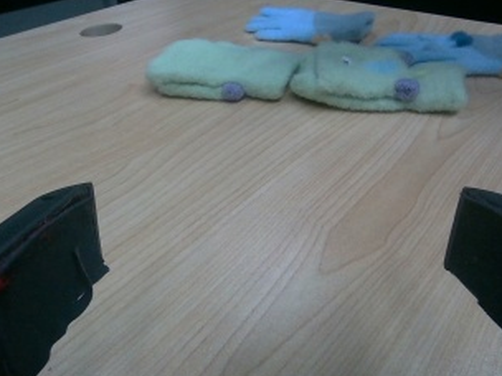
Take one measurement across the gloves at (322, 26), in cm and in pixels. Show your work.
Real size ≈ 12.8 cm
Endpoints: (248, 22), (369, 29)
Size in the image = √((369 − 248)² + (29 − 22)²) = 121 px
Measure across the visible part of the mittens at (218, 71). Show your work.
Real size ≈ 10.7 cm
Endpoints: (148, 63), (288, 79)
Size in the image = √((288 − 148)² + (79 − 63)²) = 141 px
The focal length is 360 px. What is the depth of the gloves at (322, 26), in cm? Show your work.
Depth = focal length × real size / size in the image = 360 × 12.8 / 121 = 38.1 cm
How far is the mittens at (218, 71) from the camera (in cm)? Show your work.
Depth = focal length × real size / size in the image = 360 × 10.7 / 141 = 27.3 cm
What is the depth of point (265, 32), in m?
0.36
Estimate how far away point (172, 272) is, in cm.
15.2
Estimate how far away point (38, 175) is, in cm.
21.1
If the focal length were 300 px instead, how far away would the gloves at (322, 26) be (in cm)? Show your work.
Depth = focal length × real size / size in the image = 300 × 12.8 / 121 = 31.7 cm
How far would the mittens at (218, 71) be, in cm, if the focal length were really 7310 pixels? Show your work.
Depth = focal length × real size / size in the image = 7310 × 10.7 / 141 = 554.7 cm
